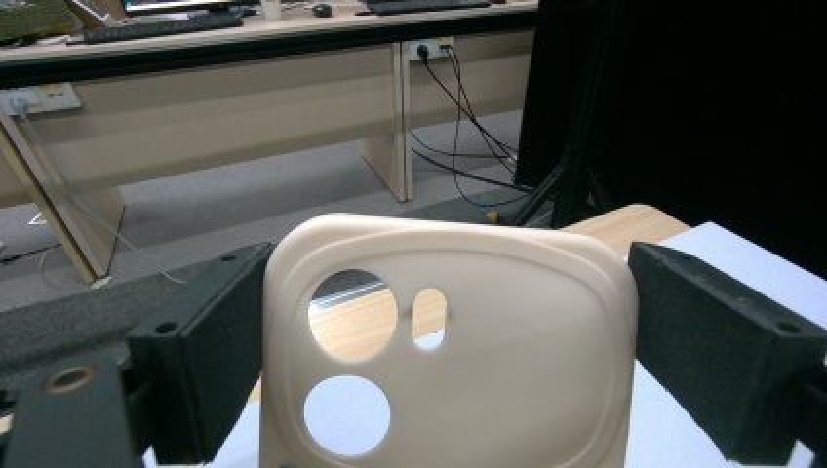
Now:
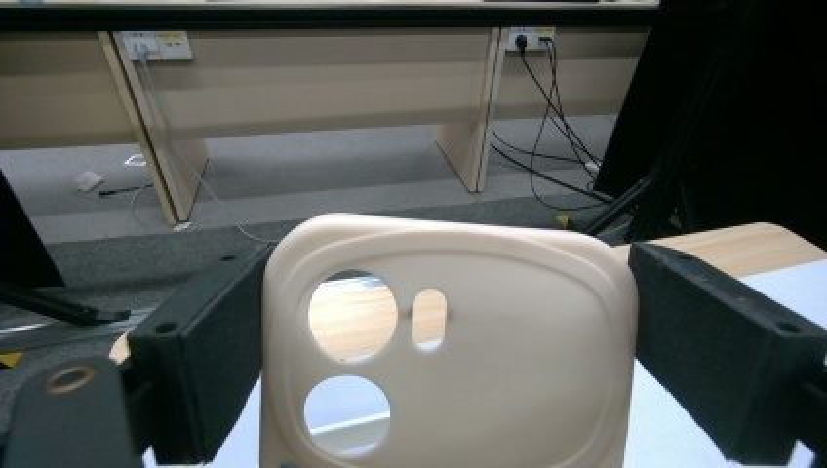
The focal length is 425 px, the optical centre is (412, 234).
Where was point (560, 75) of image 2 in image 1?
[465, 78]
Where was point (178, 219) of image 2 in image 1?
[96, 275]
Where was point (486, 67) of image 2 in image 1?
[394, 79]
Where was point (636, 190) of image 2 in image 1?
[551, 178]
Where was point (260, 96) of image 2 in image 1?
[164, 136]
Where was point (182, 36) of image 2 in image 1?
[64, 85]
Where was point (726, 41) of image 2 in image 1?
[602, 33]
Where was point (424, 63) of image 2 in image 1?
[330, 82]
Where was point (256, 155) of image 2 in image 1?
[177, 194]
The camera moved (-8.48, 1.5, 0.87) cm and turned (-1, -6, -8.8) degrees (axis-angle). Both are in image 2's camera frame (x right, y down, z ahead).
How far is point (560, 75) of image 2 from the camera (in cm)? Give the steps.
Same point in image 1: (465, 78)
Lens distortion: small
Corrected for the turn = (465, 78) rotated by (1, 6, 8.8) degrees = (536, 80)
Disparity in x = 536 - 560 = -24 px
Pixels from centre = 536 - 412 = 124 px
Depth = (focal length * move right - pixels from centre * move ahead) / disparity = (425 * (-8.48) - 124 * 0.87) / (-24) = (-3604 - 107.88) / (-24) = -3711.88 / (-24) = 154.7 cm
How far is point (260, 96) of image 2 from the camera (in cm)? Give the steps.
Same point in image 1: (164, 136)
Lens distortion: small
Corrected for the turn = (164, 136) rotated by (1, 6, 8.8) degrees = (236, 102)
Disparity in x = 236 - 260 = -24 px
Pixels from centre = 236 - 412 = -176 px
Depth = (focal length * move right - pixels from centre * move ahead) / disparity = (425 * (-8.48) - (-176) * 0.87) / (-24) = (-3604 - (-153.12)) / (-24) = -3450.88 / (-24) = 143.8 cm
